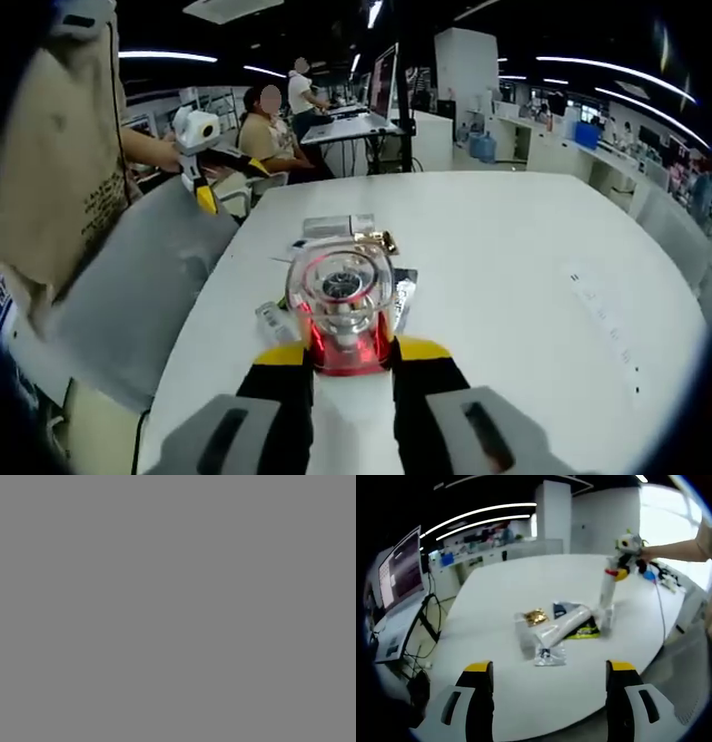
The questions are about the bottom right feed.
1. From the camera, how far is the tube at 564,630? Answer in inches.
approx. 10.8 inches
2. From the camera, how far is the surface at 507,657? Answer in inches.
approx. 9.3 inches
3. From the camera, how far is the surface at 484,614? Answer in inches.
approx. 14.1 inches
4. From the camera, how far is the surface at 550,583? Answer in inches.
approx. 20.9 inches
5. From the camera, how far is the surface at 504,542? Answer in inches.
approx. 124.2 inches
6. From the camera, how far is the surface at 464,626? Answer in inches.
approx. 12.3 inches
